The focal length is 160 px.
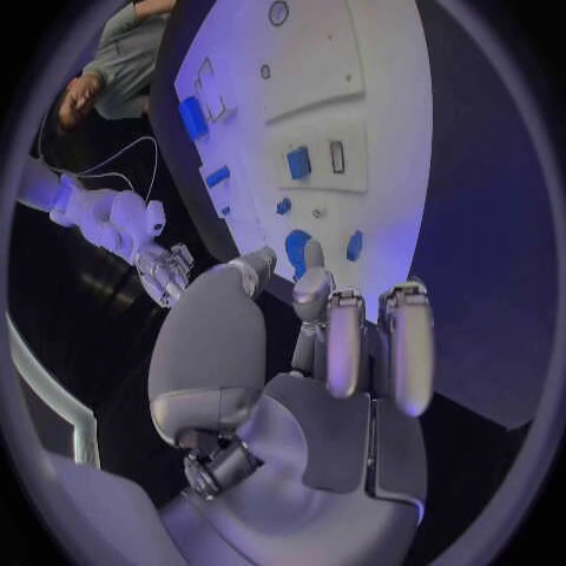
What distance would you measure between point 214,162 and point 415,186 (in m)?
0.303

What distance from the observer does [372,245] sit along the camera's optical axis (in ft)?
0.520

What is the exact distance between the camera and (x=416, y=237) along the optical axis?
11.6 cm

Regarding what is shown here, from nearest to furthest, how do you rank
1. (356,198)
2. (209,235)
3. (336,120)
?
(336,120) → (356,198) → (209,235)

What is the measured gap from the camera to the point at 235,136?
183mm

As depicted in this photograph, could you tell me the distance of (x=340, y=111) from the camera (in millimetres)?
99

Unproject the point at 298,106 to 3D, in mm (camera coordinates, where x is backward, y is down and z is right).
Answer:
(-110, -128, 12)

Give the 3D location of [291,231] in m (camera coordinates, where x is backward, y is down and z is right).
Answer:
(-0.232, -0.061, 0.009)

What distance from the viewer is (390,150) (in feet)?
0.304

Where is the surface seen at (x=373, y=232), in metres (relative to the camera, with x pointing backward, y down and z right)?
(-0.148, -0.042, 0.090)

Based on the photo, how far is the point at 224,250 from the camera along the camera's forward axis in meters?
0.512

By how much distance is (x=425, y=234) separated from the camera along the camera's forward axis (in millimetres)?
109

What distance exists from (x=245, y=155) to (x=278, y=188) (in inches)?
2.50

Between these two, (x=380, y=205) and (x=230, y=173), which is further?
(x=230, y=173)

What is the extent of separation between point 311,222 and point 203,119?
227mm

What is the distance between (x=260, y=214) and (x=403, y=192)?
211 millimetres

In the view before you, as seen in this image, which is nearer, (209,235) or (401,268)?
(401,268)

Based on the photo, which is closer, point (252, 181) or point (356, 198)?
point (356, 198)

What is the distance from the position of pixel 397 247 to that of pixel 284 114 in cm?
15.7

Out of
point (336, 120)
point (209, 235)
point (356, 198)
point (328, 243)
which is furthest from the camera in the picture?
point (209, 235)

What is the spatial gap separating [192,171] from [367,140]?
41.2 cm

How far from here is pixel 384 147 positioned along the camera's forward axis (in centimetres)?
9.5

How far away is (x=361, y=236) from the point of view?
158 millimetres
